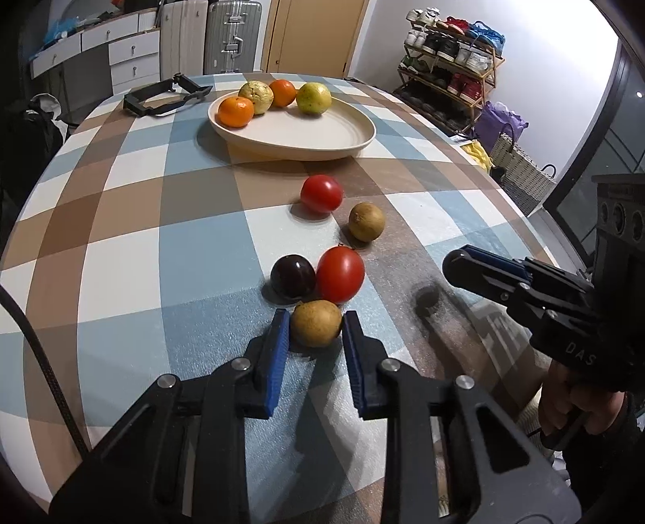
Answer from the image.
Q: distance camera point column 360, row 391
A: 7.1 cm
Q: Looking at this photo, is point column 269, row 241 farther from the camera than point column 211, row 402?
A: Yes
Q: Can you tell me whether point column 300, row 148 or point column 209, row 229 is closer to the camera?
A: Point column 209, row 229
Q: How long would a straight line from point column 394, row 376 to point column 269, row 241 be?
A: 12.3 cm
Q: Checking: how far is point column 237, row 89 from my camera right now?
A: 35.9 cm
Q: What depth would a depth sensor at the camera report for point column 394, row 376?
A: 7.1 cm
